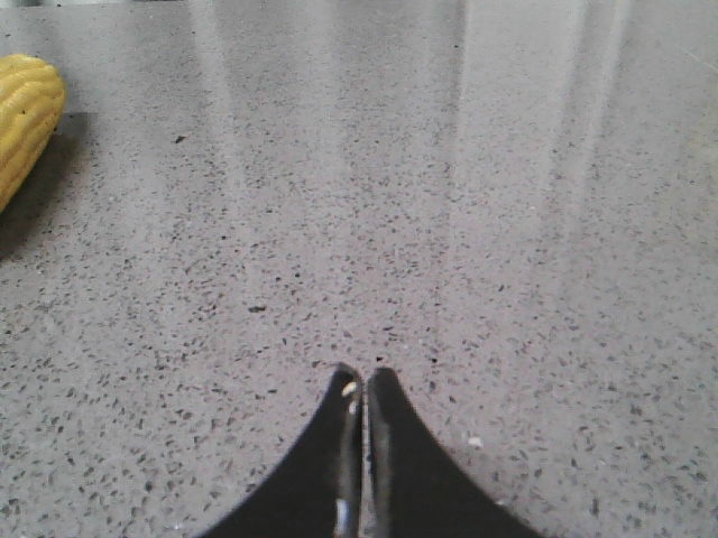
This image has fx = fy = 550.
How far does the TCP still need to travel forward to reach the level of the corn?
A) 13.7 cm
B) 19.9 cm
C) 28.9 cm
Answer: B) 19.9 cm
How far laterally do the gripper fingers have to travel to be aligned with the corn?
A) 16.7 cm left
B) 16.7 cm right
Answer: A) 16.7 cm left
